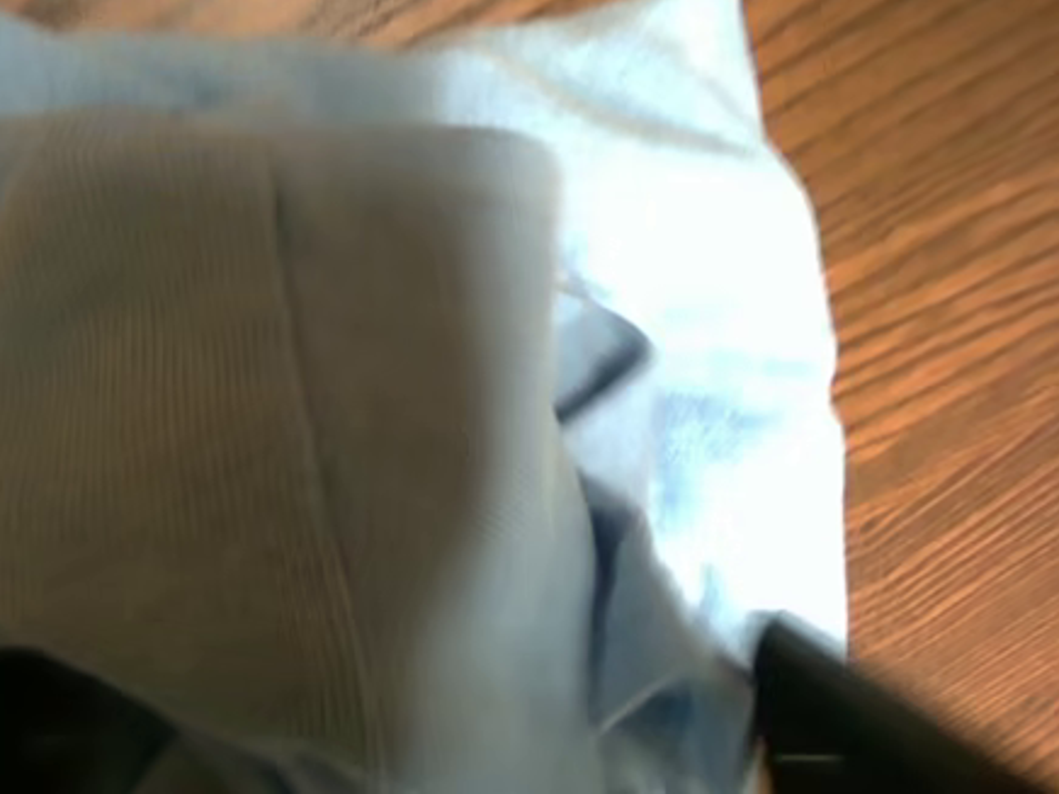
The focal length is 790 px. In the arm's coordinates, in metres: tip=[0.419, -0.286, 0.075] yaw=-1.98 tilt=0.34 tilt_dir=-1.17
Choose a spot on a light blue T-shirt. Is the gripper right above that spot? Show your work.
Light blue T-shirt: at (676, 285)
Going straight down, the gripper lands at: (427, 637)
Gap right in the picture: about 0.065 m
Gap up in the picture: about 0.035 m
Picture right, in the arm's axes = (cos(yaw), sin(yaw)) = (cos(-1.98), sin(-1.98)) = (-0.398, -0.917)
Picture up, in the arm's axes = (-sin(yaw), cos(yaw)) = (0.917, -0.398)
Move = gap right * picture right + gap up * picture up = 0.065 * (-0.398, -0.917) + 0.035 * (0.917, -0.398) = (0.006, -0.074) m
Goal = tip + move = (0.419, -0.286) + (0.006, -0.074) = (0.425, -0.360) m
Length of the move = sqrt(0.006^2 + (-0.074)^2) = 0.074 m
Lined up (within 0.02 m)? 0.074 >= 0.02, so no
